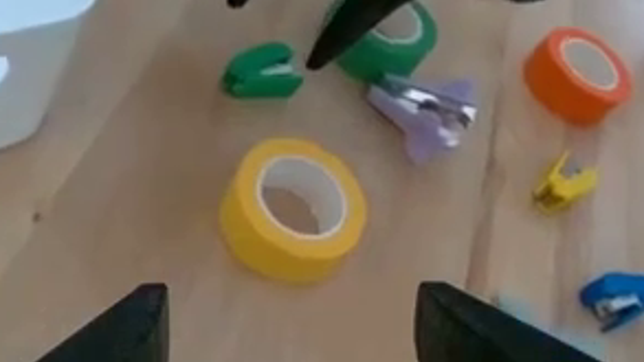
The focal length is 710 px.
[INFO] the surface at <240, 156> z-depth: 0.337 meters
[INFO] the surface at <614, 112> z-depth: 0.498 meters
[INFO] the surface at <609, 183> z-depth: 0.453 meters
